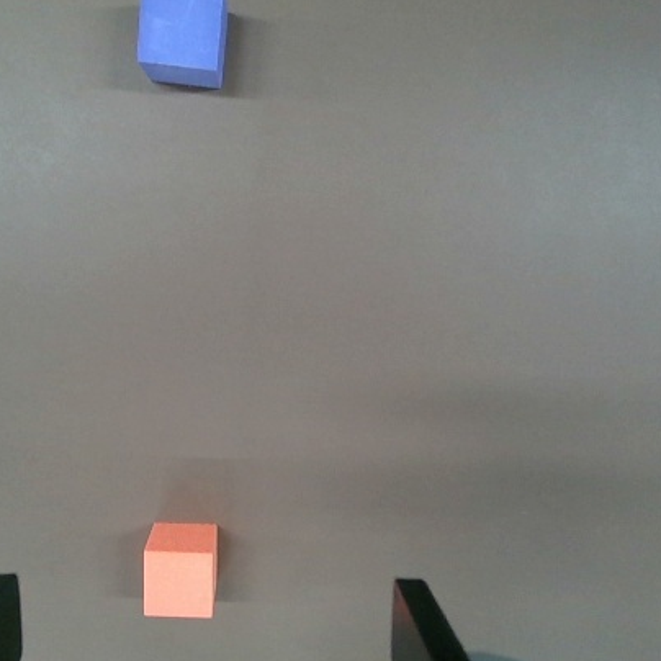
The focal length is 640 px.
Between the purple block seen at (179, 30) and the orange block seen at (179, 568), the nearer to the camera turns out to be the purple block.
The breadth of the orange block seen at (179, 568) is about 0.06 metres.
